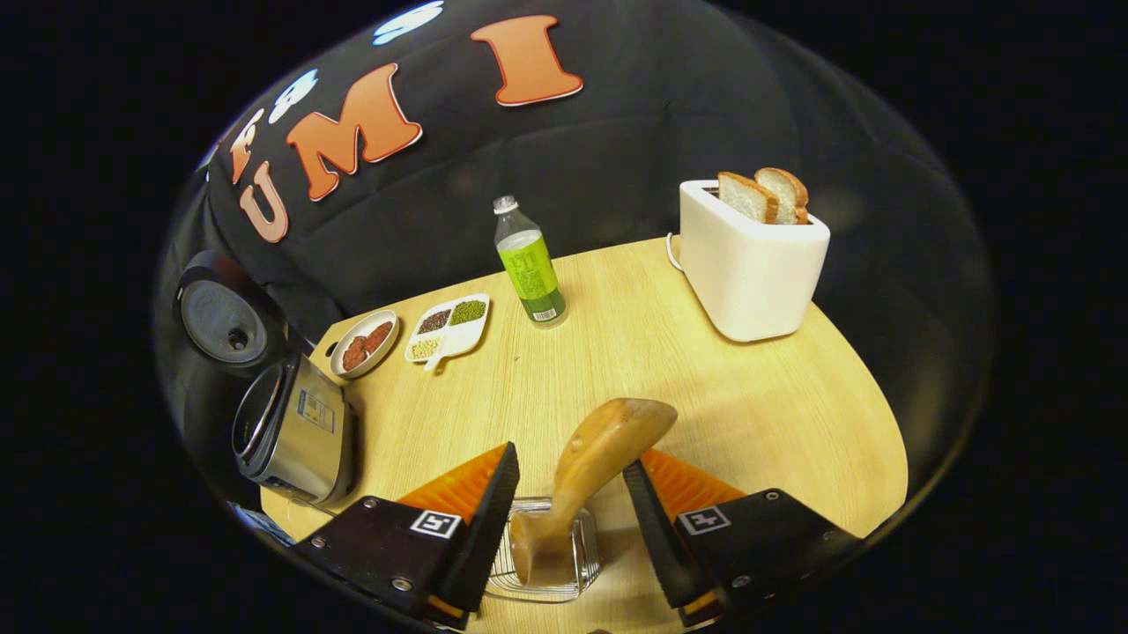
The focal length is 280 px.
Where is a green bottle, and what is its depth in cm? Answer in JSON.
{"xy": [529, 264], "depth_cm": 32.2}
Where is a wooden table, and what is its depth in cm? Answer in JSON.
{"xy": [705, 405], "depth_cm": 24.5}
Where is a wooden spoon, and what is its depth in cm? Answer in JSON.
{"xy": [608, 445], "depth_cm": 11.1}
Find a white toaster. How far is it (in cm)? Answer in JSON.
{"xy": [749, 264], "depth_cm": 21.2}
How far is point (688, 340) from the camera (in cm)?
31.5
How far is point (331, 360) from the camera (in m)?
0.441
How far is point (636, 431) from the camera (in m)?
0.112
